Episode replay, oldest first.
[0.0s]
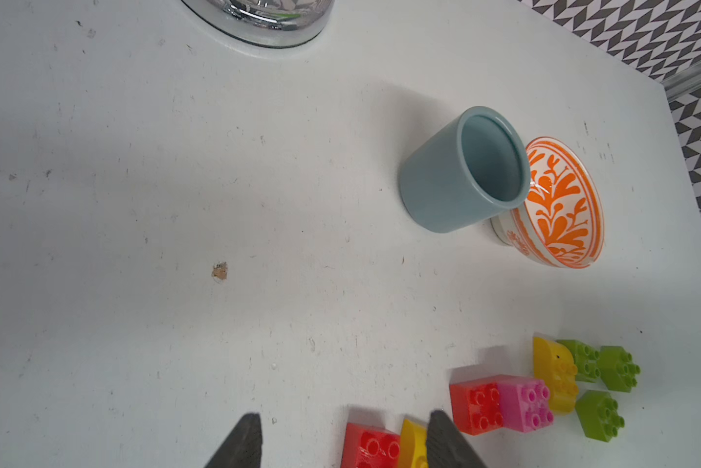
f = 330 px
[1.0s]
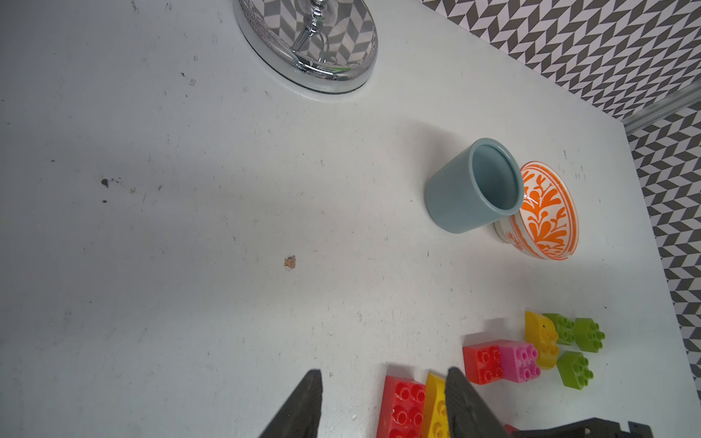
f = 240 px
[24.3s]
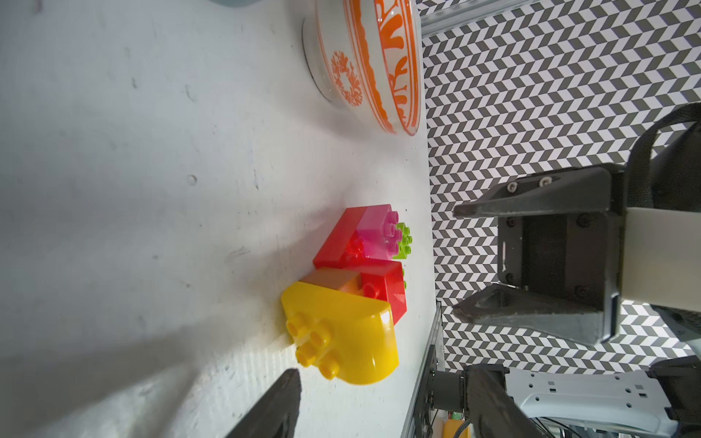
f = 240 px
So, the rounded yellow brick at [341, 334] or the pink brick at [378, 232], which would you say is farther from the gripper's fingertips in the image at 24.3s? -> pink brick
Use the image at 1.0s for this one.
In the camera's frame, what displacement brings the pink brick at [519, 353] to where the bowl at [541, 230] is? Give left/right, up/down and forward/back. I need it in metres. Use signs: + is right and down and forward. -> 0.083, -0.119, 0.088
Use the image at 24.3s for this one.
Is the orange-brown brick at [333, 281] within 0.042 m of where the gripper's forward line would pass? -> Yes
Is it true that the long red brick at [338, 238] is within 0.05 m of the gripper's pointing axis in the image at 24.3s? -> Yes
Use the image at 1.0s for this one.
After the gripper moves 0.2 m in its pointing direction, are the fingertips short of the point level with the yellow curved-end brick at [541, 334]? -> No
